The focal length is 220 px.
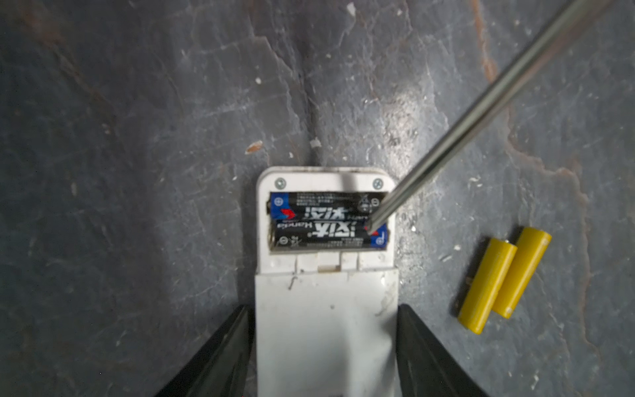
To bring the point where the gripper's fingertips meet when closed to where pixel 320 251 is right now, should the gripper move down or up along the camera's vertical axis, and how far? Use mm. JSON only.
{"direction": "up", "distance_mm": 30}

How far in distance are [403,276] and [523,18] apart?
0.125 m

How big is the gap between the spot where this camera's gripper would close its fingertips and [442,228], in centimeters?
7.0

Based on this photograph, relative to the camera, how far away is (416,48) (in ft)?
0.317

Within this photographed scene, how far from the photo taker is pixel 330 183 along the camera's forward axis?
0.083 meters

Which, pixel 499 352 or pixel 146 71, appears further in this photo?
pixel 499 352

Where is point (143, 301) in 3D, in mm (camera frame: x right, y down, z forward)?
(-73, 42, 91)

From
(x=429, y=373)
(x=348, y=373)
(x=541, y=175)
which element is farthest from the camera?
(x=541, y=175)

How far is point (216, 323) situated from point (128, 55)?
10.4 cm

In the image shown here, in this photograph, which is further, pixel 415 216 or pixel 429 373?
pixel 415 216

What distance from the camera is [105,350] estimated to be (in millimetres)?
90

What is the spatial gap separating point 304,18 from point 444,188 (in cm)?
9.2

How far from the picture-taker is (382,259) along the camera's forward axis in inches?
3.45

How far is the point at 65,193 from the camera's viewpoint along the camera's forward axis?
8.3 centimetres

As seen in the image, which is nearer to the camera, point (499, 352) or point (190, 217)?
point (190, 217)

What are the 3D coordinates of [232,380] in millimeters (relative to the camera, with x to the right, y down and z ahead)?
(-32, 63, 79)

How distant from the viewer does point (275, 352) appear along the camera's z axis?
3.25 inches

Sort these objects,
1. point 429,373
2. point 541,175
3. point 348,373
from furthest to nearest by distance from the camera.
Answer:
point 541,175 → point 348,373 → point 429,373

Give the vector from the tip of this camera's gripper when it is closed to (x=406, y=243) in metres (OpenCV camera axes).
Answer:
(0.041, -0.028, 0.011)

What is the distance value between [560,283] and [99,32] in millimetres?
237

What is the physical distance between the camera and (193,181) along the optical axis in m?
0.089

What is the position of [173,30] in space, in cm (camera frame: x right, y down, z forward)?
(-5.5, -5.6, 8.3)

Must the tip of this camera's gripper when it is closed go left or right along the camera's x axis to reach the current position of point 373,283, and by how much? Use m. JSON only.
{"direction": "right", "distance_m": 0.021}

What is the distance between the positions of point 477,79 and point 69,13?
6.39 inches

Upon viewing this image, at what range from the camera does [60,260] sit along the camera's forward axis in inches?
3.33

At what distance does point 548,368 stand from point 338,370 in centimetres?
13.3

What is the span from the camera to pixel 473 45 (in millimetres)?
100
